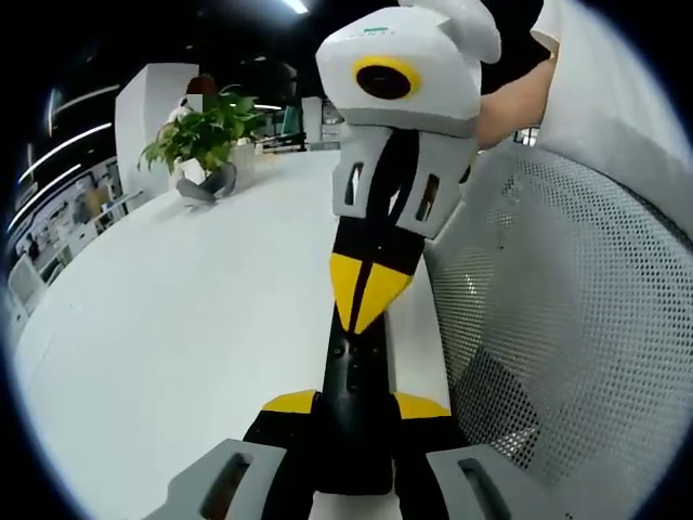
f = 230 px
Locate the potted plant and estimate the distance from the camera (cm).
(200, 141), 39.5 cm
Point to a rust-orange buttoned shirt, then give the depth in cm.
No rust-orange buttoned shirt in this image
